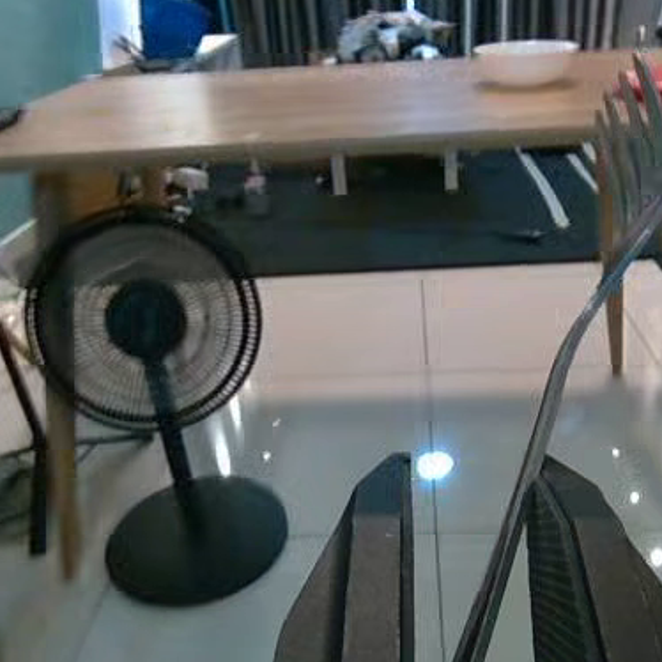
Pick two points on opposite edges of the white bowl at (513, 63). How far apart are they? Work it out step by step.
Physical size ≈ 12.2 cm
Edges: (477, 63), (569, 63)
Size in the image = 569 − 477 = 92 px
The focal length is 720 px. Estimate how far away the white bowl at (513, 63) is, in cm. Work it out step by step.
Depth = focal length × physical size / size in the image = 720 × 12.2 / 92 = 95.5 cm
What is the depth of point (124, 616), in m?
1.048
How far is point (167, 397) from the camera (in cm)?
97.8
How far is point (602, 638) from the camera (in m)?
0.072
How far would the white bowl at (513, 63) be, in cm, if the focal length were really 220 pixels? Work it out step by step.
Depth = focal length × physical size / size in the image = 220 × 12.2 / 92 = 29.2 cm
